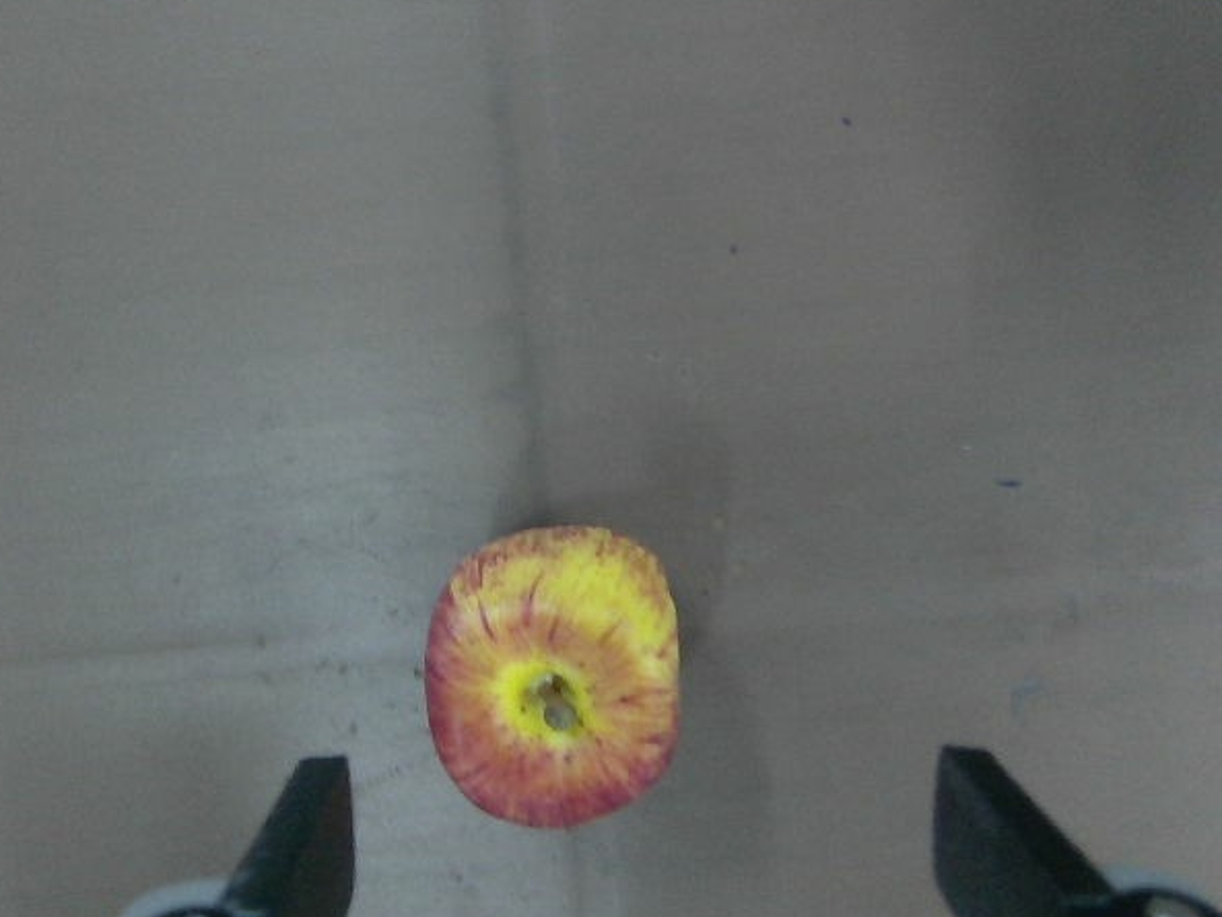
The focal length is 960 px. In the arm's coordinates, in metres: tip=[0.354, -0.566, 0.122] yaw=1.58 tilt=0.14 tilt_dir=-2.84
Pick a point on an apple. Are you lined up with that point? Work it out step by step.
Apple: pixel (551, 652)
Going straight down, the gripper lands at: (631, 695)
Offset right in the image ≈ -0.017 m
Offset up in the image ≈ 0.009 m
Image right, in the arm's axes = (cos(yaw), sin(yaw)) = (cos(1.58), sin(1.58)) = (-0.009, 1.000)
Image up, in the arm's axes = (-sin(yaw), cos(yaw)) = (-1.000, -0.009)
Move = offset right × image right + offset up × image up = -0.017 × (-0.009, 1.000) + 0.009 × (-1.000, -0.009) = (-0.009, -0.017) m
Target = tip + move = (0.354, -0.566) + (-0.009, -0.017) = (0.345, -0.583) m
Distance to move = √((-0.009)² + (-0.017)²) = 0.019 m
Lined up (within 0.02 m)? 0.019 < 0.02, so yes
